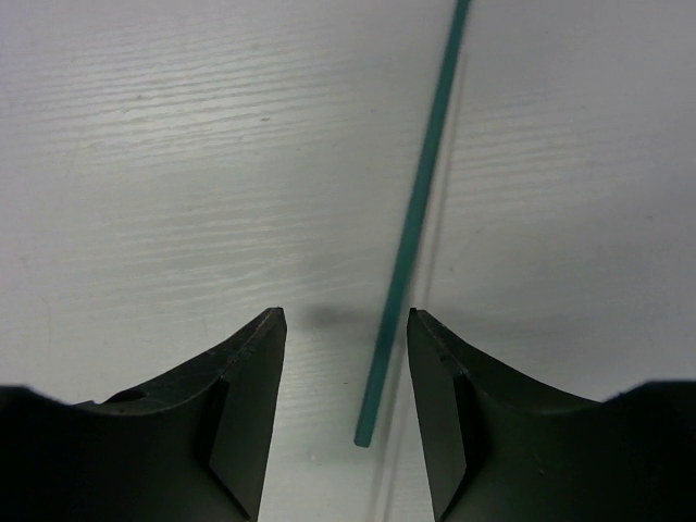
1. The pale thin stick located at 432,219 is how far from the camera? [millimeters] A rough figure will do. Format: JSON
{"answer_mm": 161}
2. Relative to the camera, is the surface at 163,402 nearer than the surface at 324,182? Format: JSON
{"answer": true}
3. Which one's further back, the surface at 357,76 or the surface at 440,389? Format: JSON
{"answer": "surface at 357,76"}
